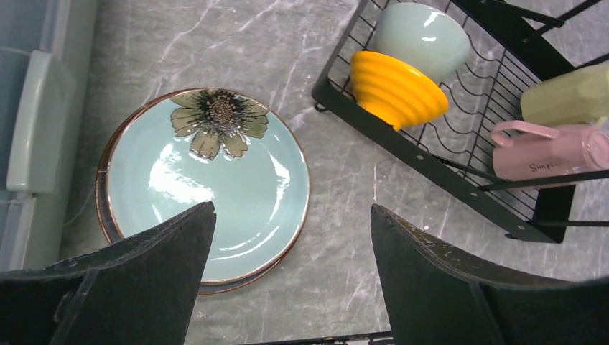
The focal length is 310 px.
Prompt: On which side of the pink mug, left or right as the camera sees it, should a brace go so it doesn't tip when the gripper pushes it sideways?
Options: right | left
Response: right

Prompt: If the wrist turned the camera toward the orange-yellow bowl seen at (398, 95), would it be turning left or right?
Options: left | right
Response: right

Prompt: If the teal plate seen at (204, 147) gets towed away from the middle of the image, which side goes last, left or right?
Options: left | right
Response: right

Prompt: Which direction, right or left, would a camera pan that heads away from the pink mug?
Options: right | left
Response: left

